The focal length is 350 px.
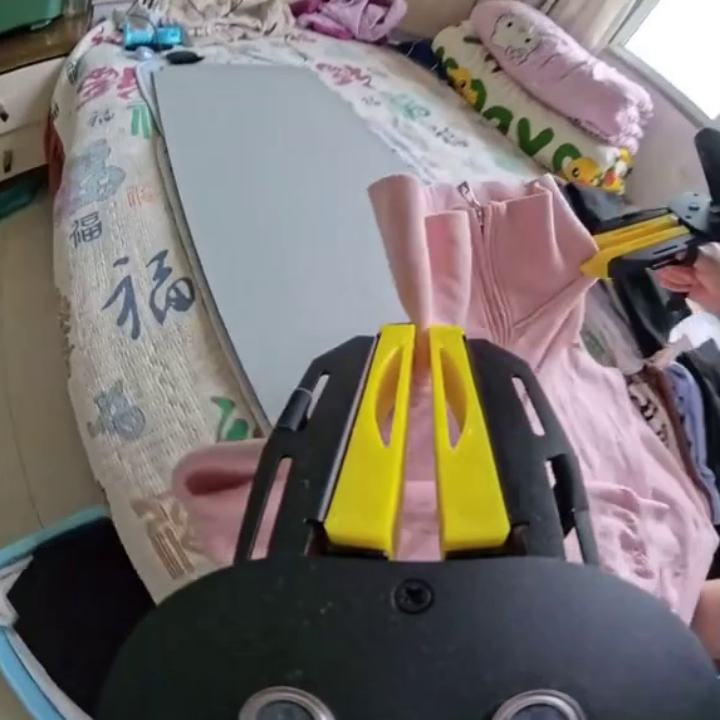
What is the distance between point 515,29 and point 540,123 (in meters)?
0.378

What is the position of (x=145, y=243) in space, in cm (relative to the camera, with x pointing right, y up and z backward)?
(-26.0, 12.8, -36.8)

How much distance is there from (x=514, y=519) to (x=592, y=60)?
54.37 inches

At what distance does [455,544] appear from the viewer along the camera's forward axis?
0.062 meters

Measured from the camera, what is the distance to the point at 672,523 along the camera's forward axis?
1.154ft

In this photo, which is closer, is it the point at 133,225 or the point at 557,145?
the point at 133,225

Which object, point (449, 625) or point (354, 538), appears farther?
point (354, 538)

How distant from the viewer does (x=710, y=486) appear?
1.323 ft

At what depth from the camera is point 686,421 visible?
442mm

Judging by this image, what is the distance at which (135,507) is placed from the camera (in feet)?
0.856

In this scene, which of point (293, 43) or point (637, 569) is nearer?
point (637, 569)

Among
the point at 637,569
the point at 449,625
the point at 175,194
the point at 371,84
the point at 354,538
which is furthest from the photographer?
the point at 371,84

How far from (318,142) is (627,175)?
1.457m

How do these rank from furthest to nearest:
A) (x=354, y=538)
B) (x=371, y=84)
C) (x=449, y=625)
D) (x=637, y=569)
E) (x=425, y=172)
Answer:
1. (x=371, y=84)
2. (x=425, y=172)
3. (x=637, y=569)
4. (x=354, y=538)
5. (x=449, y=625)

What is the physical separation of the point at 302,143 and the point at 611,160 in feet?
3.152

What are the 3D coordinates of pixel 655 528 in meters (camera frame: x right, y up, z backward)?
(0.380, -0.243, -0.338)

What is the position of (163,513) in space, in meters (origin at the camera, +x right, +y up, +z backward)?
(-0.167, -0.129, -0.263)

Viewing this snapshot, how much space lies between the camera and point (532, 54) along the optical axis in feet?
2.566

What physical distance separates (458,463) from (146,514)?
29.6cm

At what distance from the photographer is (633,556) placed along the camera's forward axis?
1.019ft

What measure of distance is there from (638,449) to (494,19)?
138.9 centimetres

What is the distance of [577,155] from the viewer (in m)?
0.833

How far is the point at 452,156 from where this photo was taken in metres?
0.703
